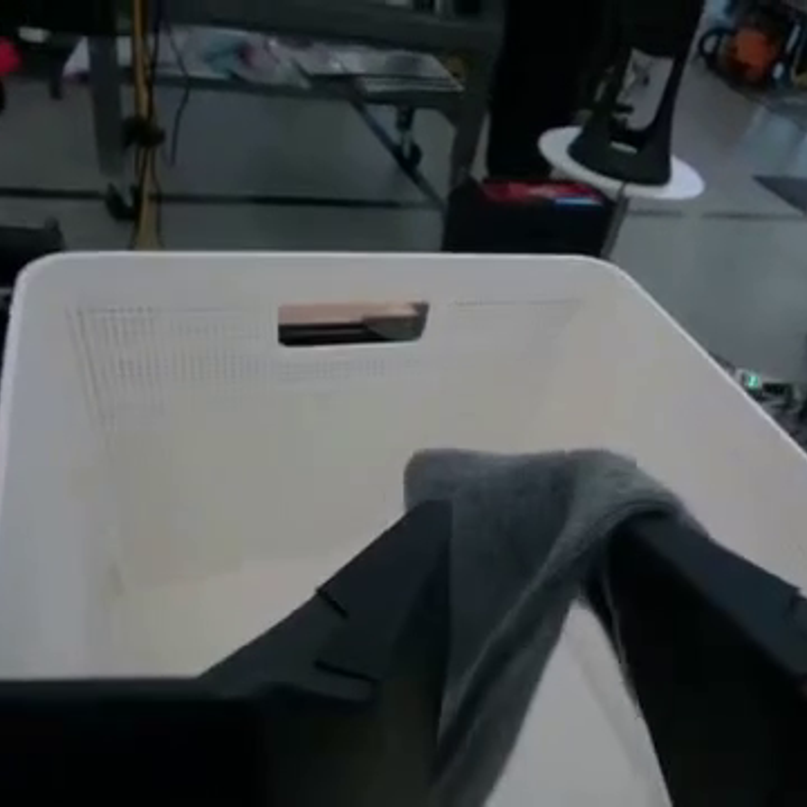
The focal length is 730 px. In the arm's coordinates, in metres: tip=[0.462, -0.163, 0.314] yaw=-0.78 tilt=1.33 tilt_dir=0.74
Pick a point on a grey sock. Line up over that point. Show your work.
Grey sock: pixel (525, 527)
Going straight down, the gripper lands at: (537, 531)
Gap right in the image ~ -0.001 m
Gap up in the image ~ 0.001 m
Image right, in the arm's axes = (cos(yaw), sin(yaw)) = (cos(-0.78), sin(-0.78)) = (0.711, -0.703)
Image up, in the arm's axes = (-sin(yaw), cos(yaw)) = (0.703, 0.711)
Move = gap right * image right + gap up * image up = -0.001 * (0.711, -0.703) + 0.001 * (0.703, 0.711) = (0.000, 0.001) m
Target = tip + move = (0.462, -0.163) + (0.000, 0.001) = (0.462, -0.162) m
Distance to move = sqrt(0.000**2 + 0.001**2) = 0.001 m
Lined up before the move (within 0.02 m)? 0.001 < 0.02, so yes
